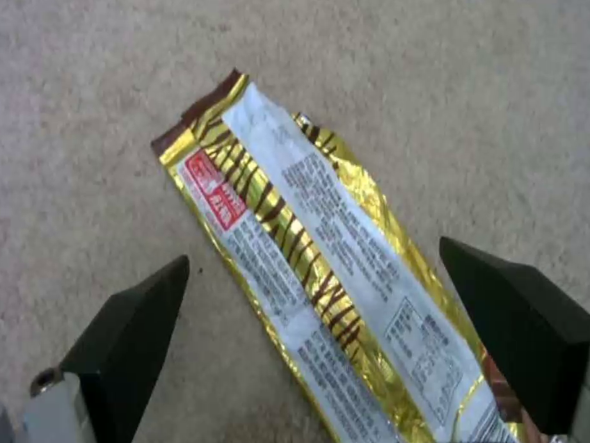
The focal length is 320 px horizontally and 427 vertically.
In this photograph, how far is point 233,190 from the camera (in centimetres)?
13.8

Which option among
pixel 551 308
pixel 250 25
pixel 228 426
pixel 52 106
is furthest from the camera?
pixel 250 25

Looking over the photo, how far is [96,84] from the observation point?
145 millimetres

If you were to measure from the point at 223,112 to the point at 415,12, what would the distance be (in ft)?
0.45

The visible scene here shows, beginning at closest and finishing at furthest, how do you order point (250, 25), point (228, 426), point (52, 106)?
point (228, 426)
point (52, 106)
point (250, 25)

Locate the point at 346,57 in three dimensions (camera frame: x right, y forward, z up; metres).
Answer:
(0.029, 0.177, 0.069)

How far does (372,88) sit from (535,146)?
9.9 centimetres

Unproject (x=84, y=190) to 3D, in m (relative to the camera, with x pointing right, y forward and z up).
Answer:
(-0.088, 0.130, 0.010)

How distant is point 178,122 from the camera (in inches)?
5.77

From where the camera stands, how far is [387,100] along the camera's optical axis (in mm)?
173

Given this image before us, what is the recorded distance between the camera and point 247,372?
0.12 metres

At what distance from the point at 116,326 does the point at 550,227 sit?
0.20m

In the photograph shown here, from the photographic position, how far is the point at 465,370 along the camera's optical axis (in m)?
0.13

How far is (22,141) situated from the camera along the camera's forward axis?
131 millimetres

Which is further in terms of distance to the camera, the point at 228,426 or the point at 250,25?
the point at 250,25

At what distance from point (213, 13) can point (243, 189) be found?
8.5cm

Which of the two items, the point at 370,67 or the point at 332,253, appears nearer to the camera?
the point at 332,253

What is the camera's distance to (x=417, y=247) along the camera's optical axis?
147 millimetres

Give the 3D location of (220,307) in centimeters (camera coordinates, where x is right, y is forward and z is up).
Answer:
(-3.0, 12.5, -2.6)

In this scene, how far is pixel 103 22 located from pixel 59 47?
0.02 m

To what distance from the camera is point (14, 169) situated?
127 millimetres

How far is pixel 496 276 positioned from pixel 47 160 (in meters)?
0.17

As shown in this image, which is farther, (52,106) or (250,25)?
(250,25)
